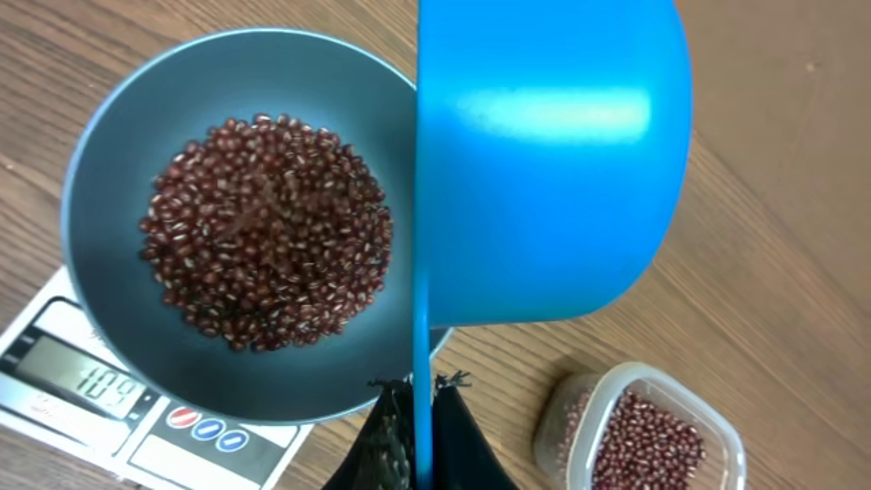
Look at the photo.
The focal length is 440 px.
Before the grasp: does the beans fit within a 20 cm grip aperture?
Yes
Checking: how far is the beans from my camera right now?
22.1 cm
